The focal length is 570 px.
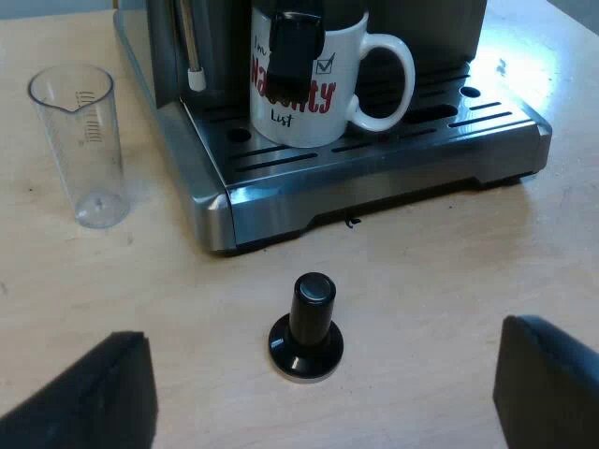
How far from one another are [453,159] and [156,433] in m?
0.30

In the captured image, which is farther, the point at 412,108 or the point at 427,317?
the point at 412,108

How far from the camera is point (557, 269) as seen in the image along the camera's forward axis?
0.45 meters

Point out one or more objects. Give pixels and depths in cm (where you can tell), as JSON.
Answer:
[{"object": "measuring glass", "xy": [82, 140]}, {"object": "espresso machine", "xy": [202, 196], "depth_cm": 39.4}, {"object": "tamper", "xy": [309, 323], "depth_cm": 33.6}, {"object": "mug", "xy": [342, 113], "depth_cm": 42.7}]

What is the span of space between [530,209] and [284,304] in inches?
9.65

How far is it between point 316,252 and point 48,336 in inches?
7.69

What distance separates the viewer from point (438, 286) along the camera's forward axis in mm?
429

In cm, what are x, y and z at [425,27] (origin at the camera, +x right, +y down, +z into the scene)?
(10.6, -19.0, 51.3)

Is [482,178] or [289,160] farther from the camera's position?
[482,178]

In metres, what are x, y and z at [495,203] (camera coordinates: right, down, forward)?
(0.166, -0.031, 0.502)

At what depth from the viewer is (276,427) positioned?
342 mm

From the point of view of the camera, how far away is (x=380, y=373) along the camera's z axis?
37.3cm

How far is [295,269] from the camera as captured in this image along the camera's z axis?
0.43 metres

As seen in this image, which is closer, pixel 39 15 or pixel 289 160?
pixel 289 160

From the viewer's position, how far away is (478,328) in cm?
40.7

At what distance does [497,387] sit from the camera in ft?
0.40

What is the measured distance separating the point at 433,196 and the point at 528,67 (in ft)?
0.93

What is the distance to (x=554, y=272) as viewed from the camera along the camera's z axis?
45.3cm
